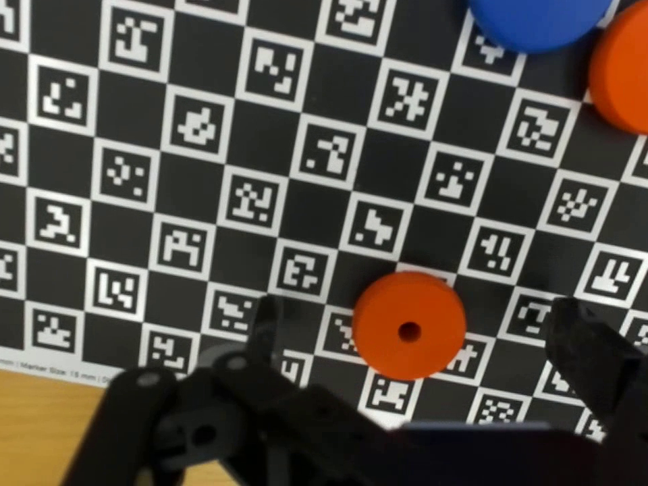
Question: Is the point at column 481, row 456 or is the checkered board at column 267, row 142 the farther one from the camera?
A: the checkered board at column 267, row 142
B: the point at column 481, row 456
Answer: A

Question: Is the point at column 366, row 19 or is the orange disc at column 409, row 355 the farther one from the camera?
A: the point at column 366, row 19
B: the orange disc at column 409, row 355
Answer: B

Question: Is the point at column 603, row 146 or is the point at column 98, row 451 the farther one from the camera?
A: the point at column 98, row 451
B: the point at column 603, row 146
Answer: B

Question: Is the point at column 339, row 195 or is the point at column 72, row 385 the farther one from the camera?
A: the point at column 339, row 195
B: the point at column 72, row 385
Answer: B

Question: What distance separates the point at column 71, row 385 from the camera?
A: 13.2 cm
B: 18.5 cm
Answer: B

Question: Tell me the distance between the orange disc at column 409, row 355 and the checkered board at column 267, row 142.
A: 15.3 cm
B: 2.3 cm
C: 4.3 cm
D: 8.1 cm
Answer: D

